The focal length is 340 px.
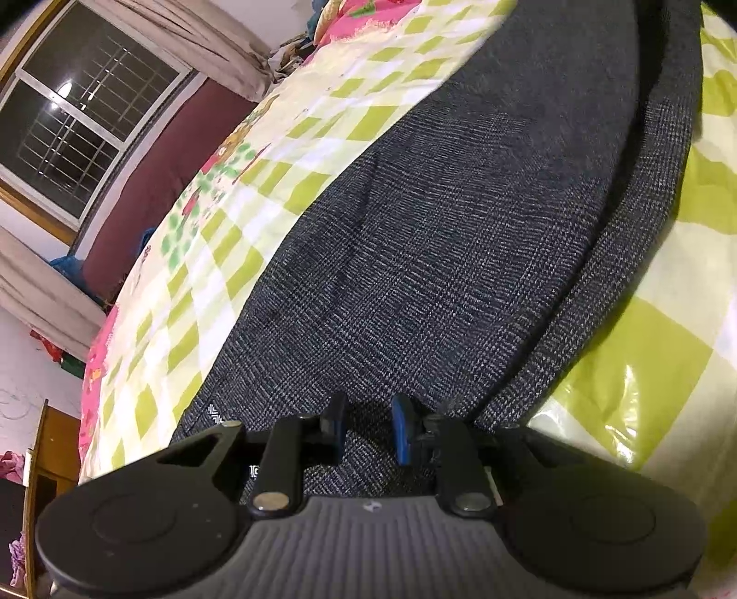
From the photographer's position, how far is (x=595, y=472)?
2.37 inches

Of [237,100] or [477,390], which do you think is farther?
[237,100]

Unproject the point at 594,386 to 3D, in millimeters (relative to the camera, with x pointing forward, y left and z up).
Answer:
(106, -84, -26)

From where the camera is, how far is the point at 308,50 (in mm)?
1346

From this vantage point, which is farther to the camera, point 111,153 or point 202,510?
point 111,153

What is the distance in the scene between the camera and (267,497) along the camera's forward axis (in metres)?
0.061

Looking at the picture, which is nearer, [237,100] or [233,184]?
[233,184]

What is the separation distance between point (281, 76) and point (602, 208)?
2.153 meters

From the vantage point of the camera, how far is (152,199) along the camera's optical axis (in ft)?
5.492

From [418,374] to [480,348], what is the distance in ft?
0.106

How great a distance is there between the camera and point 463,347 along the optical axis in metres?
0.147

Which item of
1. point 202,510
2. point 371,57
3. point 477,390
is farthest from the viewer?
point 371,57

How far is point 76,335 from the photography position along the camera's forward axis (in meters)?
1.625

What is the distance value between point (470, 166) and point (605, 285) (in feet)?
0.419

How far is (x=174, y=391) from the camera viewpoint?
32.2cm

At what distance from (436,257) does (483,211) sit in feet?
0.126

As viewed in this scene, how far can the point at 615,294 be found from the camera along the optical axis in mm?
110

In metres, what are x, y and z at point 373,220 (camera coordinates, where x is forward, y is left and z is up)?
(0.233, -0.004, 0.067)

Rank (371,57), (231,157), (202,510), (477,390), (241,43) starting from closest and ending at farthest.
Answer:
(202,510) < (477,390) < (371,57) < (231,157) < (241,43)

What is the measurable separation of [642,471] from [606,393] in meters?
0.034

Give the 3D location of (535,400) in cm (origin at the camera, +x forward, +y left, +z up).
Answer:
(11.5, -6.2, -3.1)

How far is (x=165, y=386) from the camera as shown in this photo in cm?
34.3

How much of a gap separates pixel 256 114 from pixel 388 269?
3.198ft
